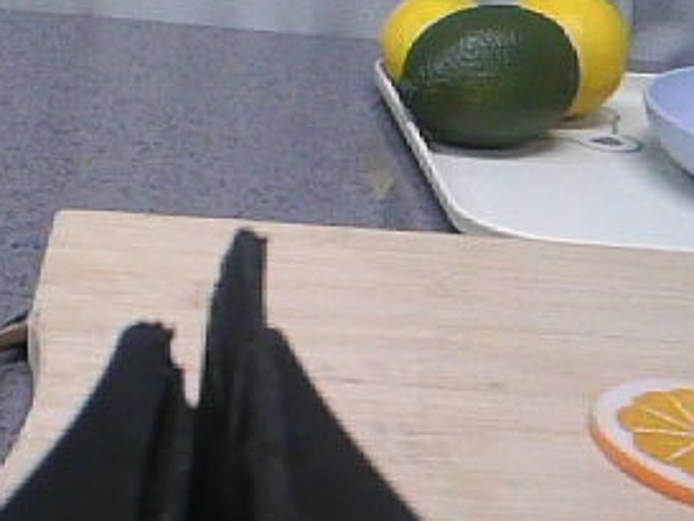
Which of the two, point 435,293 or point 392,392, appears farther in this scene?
point 435,293

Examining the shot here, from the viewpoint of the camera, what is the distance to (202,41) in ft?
2.40

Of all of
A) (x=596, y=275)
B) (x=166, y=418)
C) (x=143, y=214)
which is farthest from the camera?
(x=143, y=214)

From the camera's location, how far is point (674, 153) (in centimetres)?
55.3

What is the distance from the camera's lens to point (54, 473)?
0.09 meters

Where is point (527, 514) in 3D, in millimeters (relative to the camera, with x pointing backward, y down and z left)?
(-286, 55, -39)

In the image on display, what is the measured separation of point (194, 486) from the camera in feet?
0.38

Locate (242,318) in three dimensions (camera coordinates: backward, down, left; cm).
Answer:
(-11.9, 0.6, 1.0)

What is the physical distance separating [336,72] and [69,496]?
620 millimetres

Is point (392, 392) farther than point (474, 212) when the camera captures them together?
No

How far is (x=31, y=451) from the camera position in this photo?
27.8cm

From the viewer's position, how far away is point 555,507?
0.29m

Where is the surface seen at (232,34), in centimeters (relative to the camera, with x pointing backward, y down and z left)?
(-75.5, -13.9, 7.0)

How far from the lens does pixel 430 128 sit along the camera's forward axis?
22.28 inches

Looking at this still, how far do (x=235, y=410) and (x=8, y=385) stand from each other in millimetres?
241

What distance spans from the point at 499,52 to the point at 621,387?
0.24 meters

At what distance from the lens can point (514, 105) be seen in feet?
1.82

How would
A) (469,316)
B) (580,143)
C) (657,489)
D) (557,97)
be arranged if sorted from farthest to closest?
(580,143) → (557,97) → (469,316) → (657,489)

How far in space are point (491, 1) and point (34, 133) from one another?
1.176ft

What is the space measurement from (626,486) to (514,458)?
0.99 inches

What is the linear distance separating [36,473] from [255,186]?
0.41 meters

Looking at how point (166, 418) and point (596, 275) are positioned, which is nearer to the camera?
point (166, 418)

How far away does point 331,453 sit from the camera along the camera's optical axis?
9.6cm
